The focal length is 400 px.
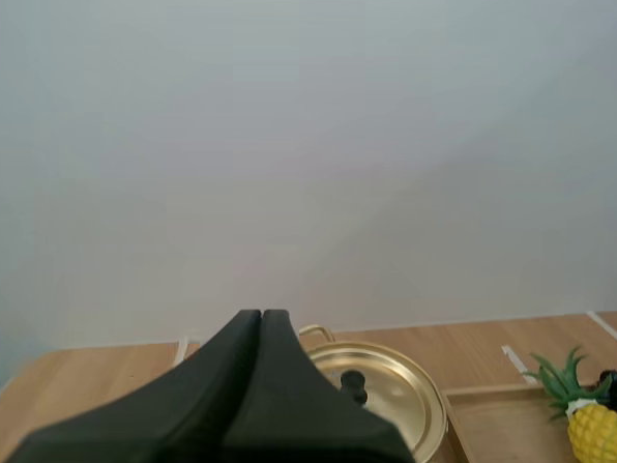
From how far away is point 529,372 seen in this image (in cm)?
50.4

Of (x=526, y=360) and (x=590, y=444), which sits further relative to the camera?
(x=526, y=360)

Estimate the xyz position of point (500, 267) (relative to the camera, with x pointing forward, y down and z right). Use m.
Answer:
(0.568, 0.051, 0.271)

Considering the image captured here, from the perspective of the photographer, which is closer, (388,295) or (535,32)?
(535,32)

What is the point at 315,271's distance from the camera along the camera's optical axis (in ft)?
1.808

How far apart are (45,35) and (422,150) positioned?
1.423ft

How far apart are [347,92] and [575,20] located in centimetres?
26.2

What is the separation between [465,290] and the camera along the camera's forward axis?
0.580m

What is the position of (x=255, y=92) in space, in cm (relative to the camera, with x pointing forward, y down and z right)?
(44.8, -15.5, -6.0)

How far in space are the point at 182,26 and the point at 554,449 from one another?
57.1 cm

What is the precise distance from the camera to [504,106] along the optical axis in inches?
18.61

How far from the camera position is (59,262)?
522 millimetres

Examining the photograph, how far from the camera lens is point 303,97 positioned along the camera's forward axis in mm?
454

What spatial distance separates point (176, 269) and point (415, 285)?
330 mm

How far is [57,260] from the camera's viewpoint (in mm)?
520

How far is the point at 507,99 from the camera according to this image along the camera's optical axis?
0.470 meters
